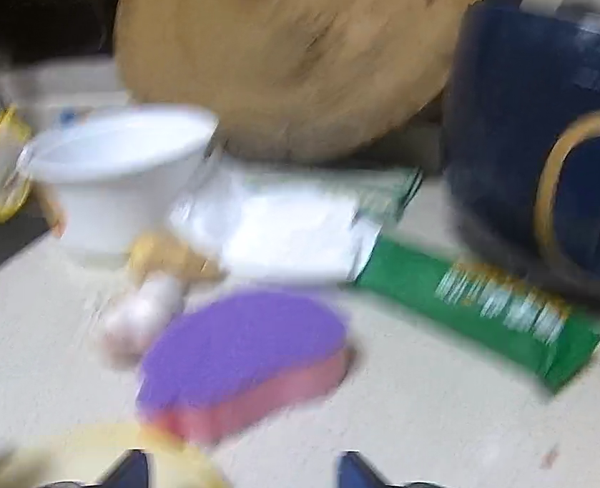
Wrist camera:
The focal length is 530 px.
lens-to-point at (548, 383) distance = 249 mm.
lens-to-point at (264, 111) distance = 488 mm.
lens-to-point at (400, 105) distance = 437 mm.
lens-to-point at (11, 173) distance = 533 mm.
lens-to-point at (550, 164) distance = 266 mm.
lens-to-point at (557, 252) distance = 282 mm.
